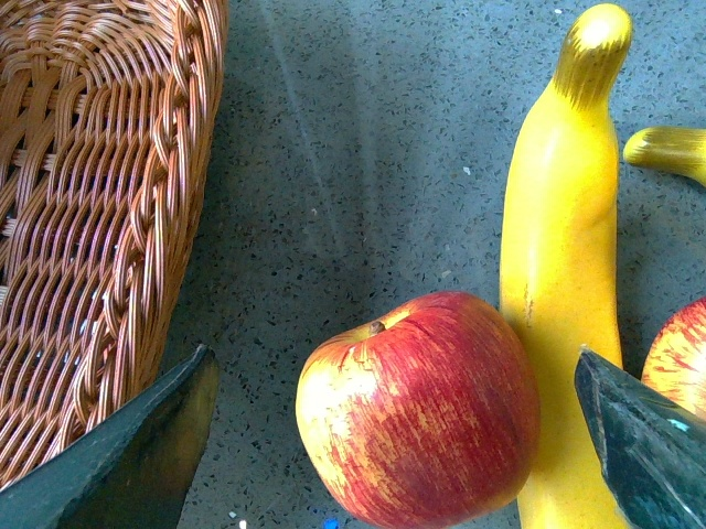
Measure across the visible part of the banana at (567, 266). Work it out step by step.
Real span ≈ 3.9 cm
Edges: (500, 266), (614, 267)
Span in the image = √((614 − 500)² + (267 − 266)²) = 114 px
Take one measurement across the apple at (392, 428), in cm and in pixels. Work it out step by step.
Real span ≈ 6.9 cm
Edges: (311, 461), (532, 373)
Span in the image = √((532 − 311)² + (461 − 373)²) = 238 px
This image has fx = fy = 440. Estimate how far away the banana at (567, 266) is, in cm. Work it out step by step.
Distance = focal length × real span ÷ span in the image = 440 × 3.9 ÷ 114 = 15.1 cm
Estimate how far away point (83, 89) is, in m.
0.213
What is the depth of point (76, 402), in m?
0.116
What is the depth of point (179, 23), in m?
0.145
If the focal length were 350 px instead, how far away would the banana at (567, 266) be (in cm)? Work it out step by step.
Distance = focal length × real span ÷ span in the image = 350 × 3.9 ÷ 114 = 12.0 cm
